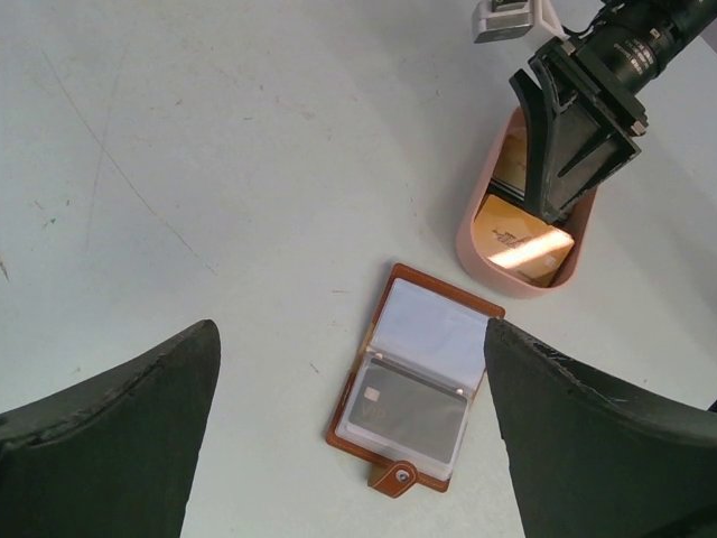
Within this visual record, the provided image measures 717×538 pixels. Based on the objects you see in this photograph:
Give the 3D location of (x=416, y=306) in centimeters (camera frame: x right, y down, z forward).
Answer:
(4.8, 3.2, 40.5)

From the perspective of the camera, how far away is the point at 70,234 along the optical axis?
381mm

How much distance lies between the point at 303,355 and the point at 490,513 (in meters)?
0.192

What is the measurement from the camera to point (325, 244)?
0.419 m

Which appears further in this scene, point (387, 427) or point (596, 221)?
point (596, 221)

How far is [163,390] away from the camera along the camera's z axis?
0.103 metres

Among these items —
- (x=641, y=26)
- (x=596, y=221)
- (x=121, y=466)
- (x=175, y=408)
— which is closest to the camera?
(x=121, y=466)

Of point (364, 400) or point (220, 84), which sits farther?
point (220, 84)

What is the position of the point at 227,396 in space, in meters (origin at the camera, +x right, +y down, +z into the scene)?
(-0.100, 0.097, 0.366)

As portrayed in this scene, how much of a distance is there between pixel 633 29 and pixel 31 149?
47.9cm

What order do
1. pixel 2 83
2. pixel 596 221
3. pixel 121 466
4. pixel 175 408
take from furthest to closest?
pixel 596 221, pixel 2 83, pixel 175 408, pixel 121 466

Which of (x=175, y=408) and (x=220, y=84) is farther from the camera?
(x=220, y=84)

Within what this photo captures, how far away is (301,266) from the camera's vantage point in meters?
0.409

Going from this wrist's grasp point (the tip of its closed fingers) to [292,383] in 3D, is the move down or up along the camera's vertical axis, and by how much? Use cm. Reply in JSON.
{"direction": "down", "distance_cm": 7.2}

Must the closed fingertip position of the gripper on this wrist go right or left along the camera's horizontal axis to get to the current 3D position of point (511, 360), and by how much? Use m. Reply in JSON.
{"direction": "right", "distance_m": 0.041}

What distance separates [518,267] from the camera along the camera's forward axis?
16.87 inches

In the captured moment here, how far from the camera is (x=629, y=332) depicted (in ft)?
1.471

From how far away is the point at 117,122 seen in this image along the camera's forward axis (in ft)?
1.369

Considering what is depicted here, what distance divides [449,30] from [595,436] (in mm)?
530

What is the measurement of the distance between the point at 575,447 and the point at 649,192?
20.00 inches

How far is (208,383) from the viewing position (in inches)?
5.36

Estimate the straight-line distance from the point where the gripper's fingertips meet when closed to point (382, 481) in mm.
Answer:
245

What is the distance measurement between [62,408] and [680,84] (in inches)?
27.09

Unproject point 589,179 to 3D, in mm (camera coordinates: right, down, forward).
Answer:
(177, -68, 368)

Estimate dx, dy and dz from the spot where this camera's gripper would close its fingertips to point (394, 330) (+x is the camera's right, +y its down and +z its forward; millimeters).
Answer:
(32, 32, 249)

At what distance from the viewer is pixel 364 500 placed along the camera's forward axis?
0.361 metres

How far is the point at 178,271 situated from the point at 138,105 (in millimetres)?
161
